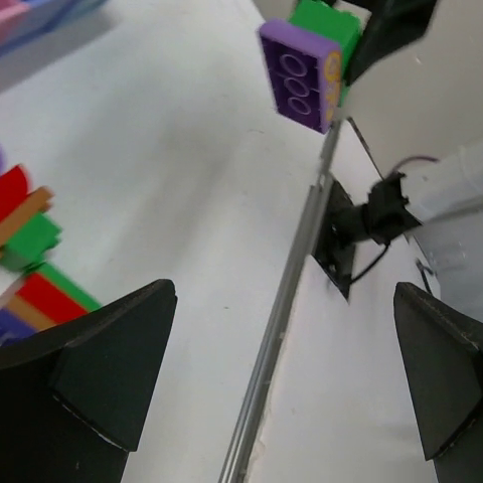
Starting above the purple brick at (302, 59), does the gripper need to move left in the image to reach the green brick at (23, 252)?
yes
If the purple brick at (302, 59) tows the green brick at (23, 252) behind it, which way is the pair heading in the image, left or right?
right
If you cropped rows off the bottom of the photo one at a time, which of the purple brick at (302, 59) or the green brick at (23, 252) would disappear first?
the green brick
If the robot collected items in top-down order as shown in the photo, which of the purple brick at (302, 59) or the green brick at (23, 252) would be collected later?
the green brick
